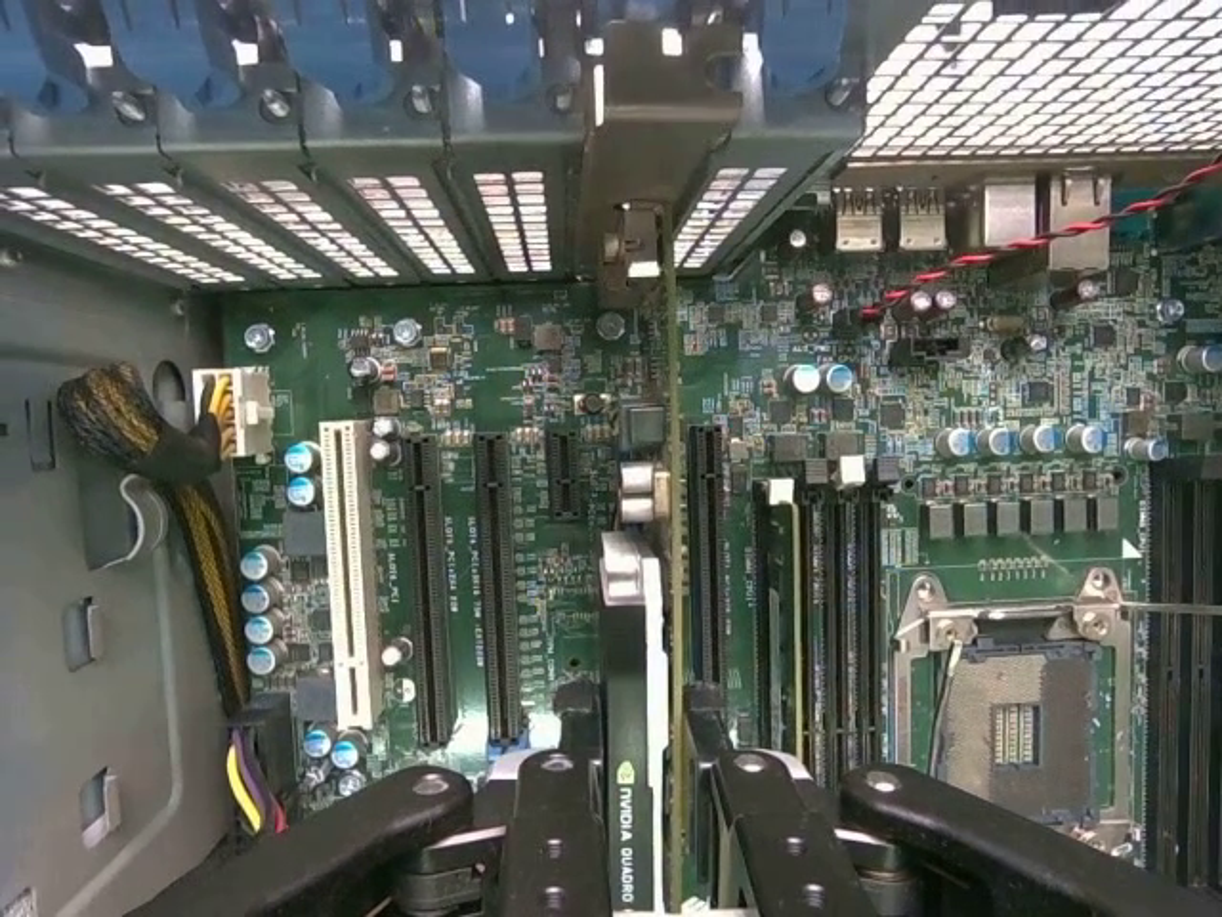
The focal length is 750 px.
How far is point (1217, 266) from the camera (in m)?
0.228
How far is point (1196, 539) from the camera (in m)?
0.230
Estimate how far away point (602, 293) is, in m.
0.208
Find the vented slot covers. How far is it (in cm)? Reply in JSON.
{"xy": [411, 218], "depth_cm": 14.8}
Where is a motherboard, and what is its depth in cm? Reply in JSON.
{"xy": [552, 384], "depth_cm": 21.9}
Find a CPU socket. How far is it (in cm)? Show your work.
Location: (1011, 705)
Opposite edges: (894, 710), (1131, 710)
Apparent size = 1131 - 894 = 237 px
Real size ≈ 7.7 cm
Distance from the camera = focal length × real size / apparent size = 750 × 7.7 / 237 = 24.4 cm
